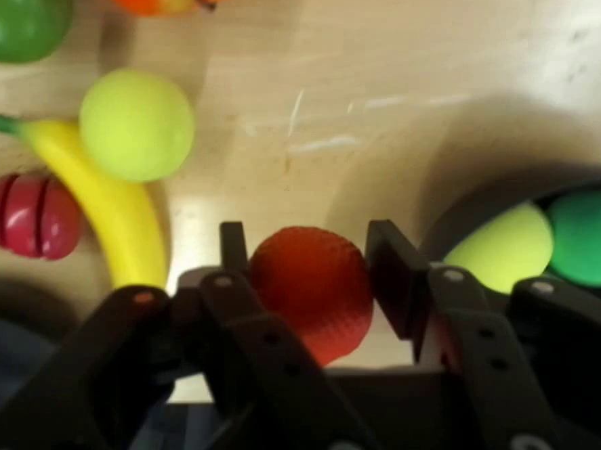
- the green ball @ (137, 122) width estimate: 6 centimeters
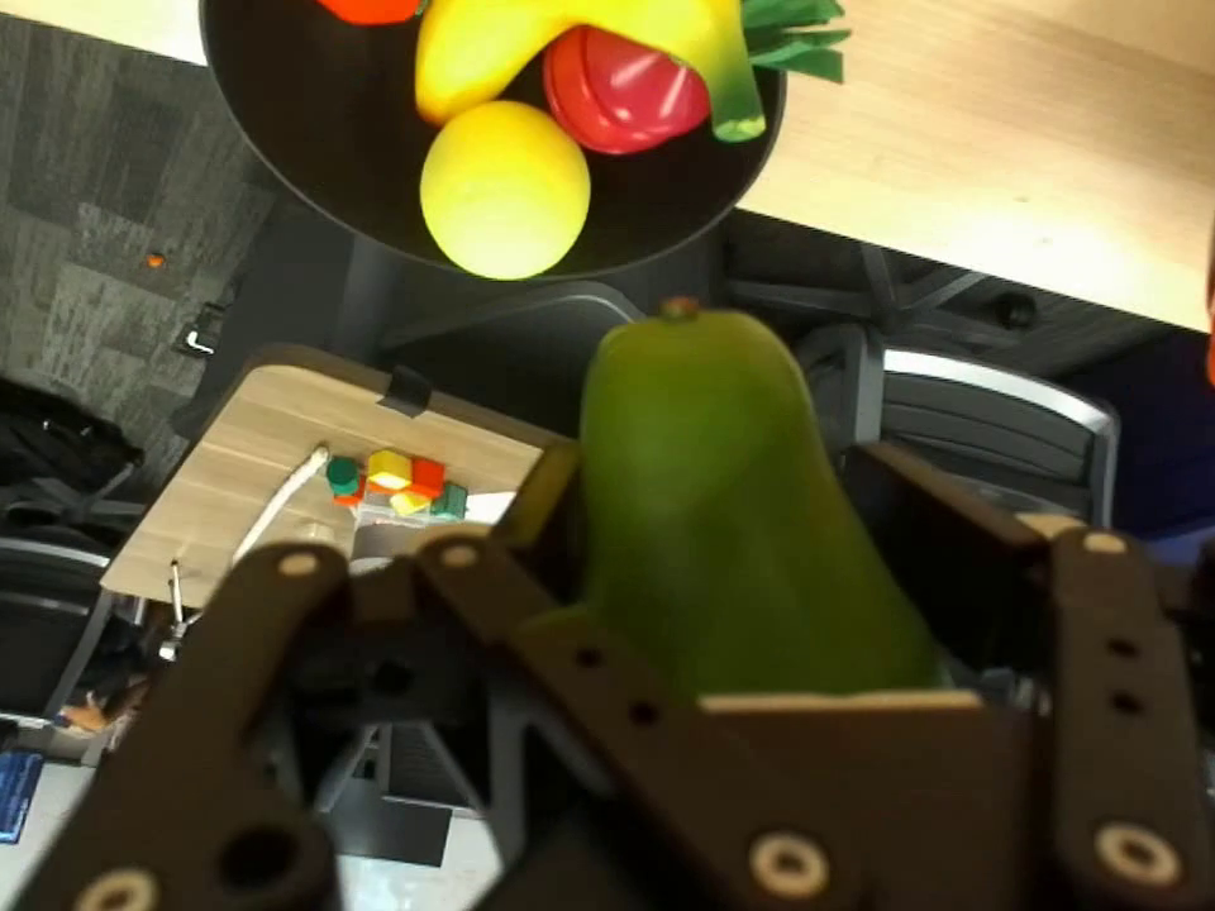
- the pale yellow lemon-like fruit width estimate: 6 centimeters
